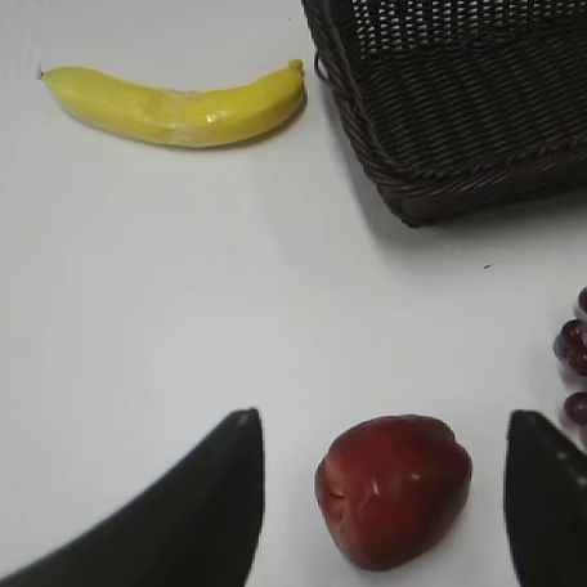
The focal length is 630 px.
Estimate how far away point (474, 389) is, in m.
0.412
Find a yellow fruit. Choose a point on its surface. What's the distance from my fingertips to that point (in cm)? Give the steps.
Where the fingertips would meet: at (386, 458), depth: about 12.0 cm
Yellow fruit: at (129, 110), depth: about 43.8 cm
Forward = object depth - fingertip depth = 43.8 - 12.0 = 31.8 cm
Right of the fingertips: about -17.1 cm
Down from the fingertips: about -15.5 cm
Total distance = sqrt(forward^2 + right^2 + down^2) = sqrt(31.8^2 + (-17.1)^2 + (-15.5)^2) = 39.3 cm
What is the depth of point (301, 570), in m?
0.368
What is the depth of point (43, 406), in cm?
39.2
